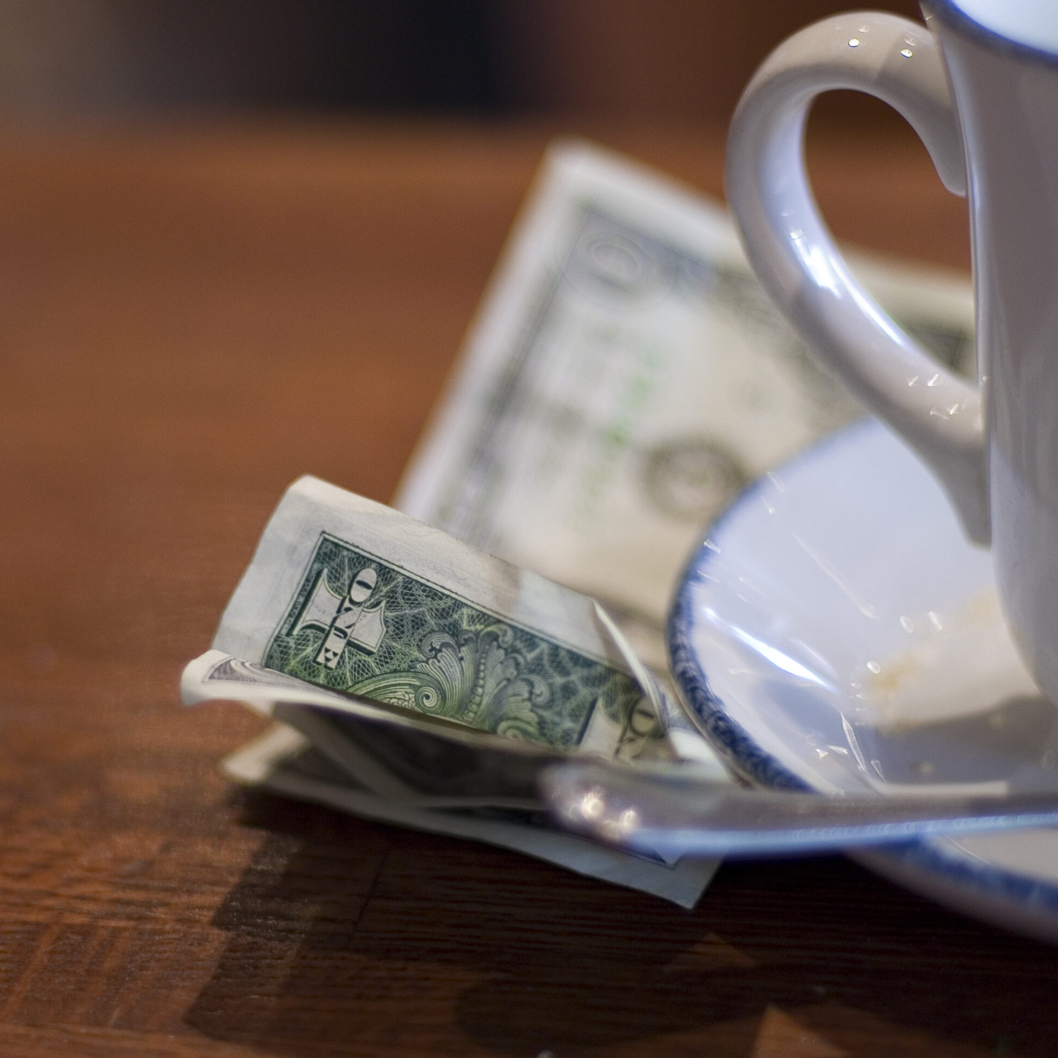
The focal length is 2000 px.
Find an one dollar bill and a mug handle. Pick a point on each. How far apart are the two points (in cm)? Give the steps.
One dollar bill: at (435, 677), depth ~ 25.1 cm
Mug handle: at (814, 252), depth ~ 26.3 cm
Offset in the image plane ~ 7.3 cm
Depth offset = 26.3 - 25.1 = 1.2 cm
Total distance = sqrt(offset in the image plane**2 + depth offset**2) = sqrt(7.3**2 + 1.2**2) = 7.4 cm
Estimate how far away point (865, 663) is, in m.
0.27
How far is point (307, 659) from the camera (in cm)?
24.7
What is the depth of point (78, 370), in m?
0.39
